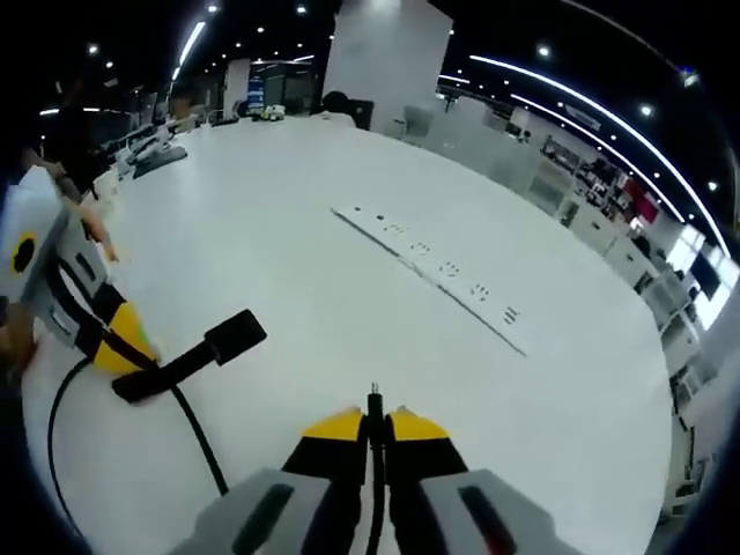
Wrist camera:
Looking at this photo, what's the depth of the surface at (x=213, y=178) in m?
Approximately 0.361 metres.
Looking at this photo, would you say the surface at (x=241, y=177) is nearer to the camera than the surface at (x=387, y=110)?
yep
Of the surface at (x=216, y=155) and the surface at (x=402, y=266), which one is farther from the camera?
The surface at (x=216, y=155), I'd say.
